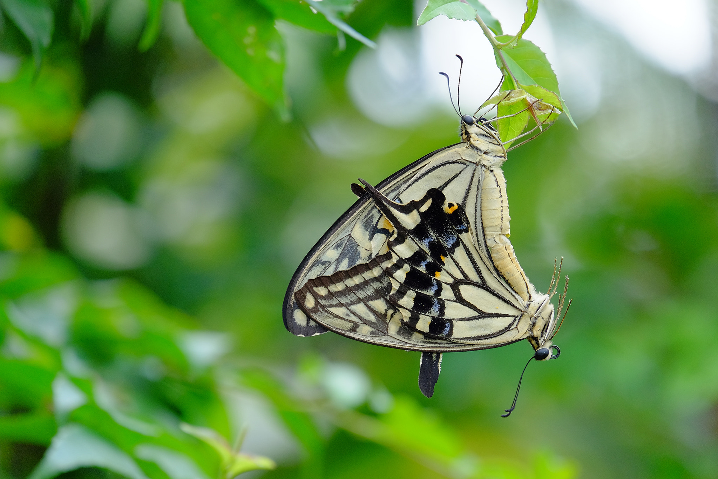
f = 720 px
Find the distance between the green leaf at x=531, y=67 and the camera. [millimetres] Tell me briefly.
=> I'd estimate 153 millimetres.
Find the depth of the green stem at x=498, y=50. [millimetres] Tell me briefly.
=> 150 millimetres, roughly.
